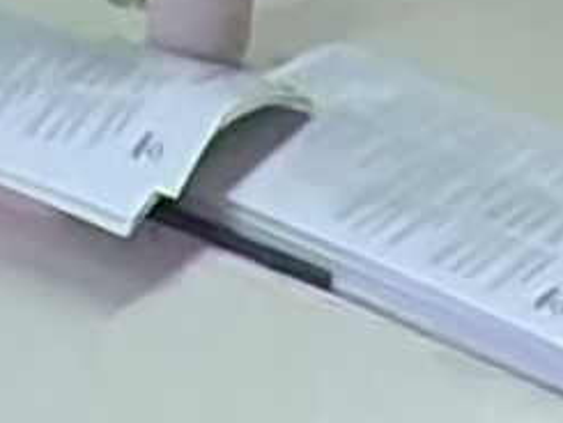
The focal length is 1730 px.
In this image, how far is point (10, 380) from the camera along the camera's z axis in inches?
30.30

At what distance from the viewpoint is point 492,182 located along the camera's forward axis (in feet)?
3.214

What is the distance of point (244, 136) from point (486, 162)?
5.79 inches

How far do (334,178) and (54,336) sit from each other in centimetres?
21.7

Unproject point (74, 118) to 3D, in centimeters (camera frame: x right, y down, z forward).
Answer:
(-10.7, -4.8, 89.5)

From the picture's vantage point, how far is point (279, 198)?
91.2cm

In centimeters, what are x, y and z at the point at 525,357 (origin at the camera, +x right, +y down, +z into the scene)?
(11.7, 7.0, 83.6)

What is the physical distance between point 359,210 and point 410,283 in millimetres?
70

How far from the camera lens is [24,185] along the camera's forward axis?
88.8 centimetres

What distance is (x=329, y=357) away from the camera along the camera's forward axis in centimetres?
82.4

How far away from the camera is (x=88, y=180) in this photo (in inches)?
34.21

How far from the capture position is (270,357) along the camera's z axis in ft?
2.658

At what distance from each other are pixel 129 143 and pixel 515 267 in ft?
0.683

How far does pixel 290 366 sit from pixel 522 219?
18.9cm

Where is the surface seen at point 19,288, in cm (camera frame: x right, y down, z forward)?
(-12.8, 3.8, 84.1)

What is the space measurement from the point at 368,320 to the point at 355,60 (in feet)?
0.760

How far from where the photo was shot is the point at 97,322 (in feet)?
2.663

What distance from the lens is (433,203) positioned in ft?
3.111
